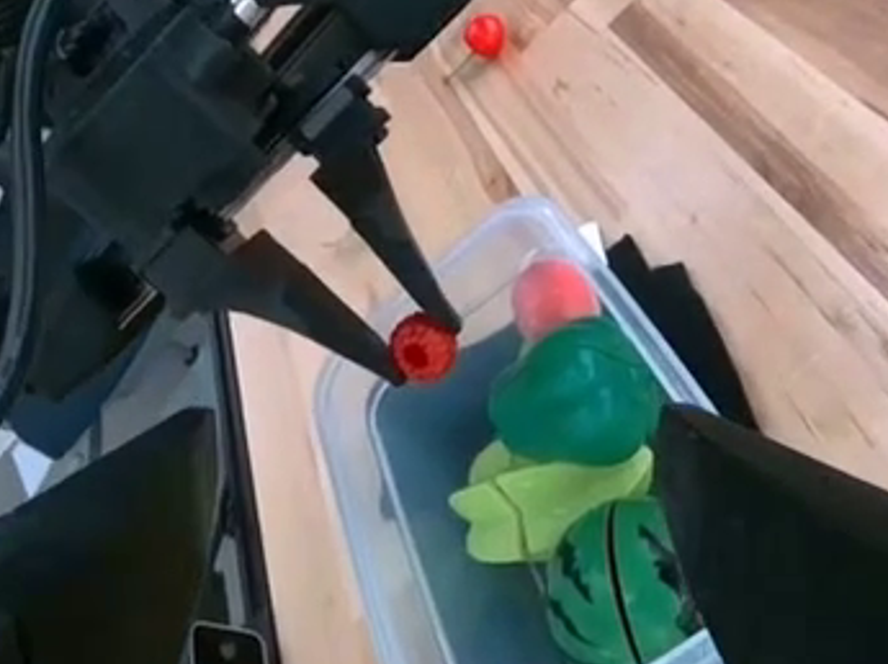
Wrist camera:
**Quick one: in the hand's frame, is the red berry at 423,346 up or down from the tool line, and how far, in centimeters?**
The gripper should go 5.5 centimeters down.

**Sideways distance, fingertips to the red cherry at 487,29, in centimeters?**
Around 5.6 centimeters right.

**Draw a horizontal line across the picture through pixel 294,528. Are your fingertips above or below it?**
In the picture, the fingertips are above pixel 294,528.

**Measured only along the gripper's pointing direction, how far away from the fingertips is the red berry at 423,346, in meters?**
About 0.154 meters.

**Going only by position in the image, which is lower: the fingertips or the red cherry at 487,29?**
In the image, the fingertips appear lower than the red cherry at 487,29.

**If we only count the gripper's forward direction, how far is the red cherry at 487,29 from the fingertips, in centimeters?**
41.6 centimeters in the pointing direction.

